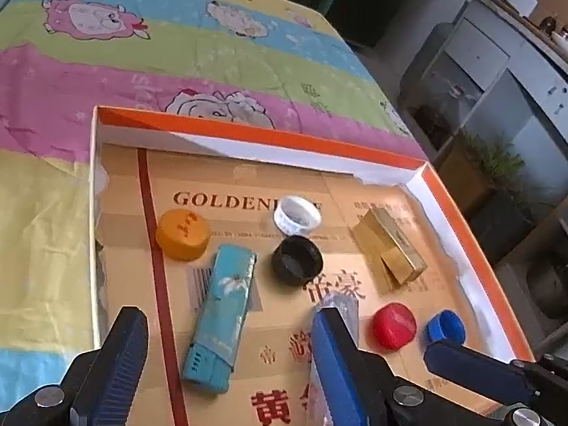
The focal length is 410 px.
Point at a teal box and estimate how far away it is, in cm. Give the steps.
Location: (221, 320)
Edges: (199, 312), (244, 324)
Size in pixels = sqrt((244 - 199)^2 + (324 - 312)^2) = 47 px
Actual size ≈ 2.3 cm
Distance from the camera = focal length * actual size / size in pixels = 410 * 2.3 / 47 = 20.1 cm
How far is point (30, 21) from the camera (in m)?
0.342
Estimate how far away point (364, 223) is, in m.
0.297
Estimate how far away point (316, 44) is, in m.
0.557
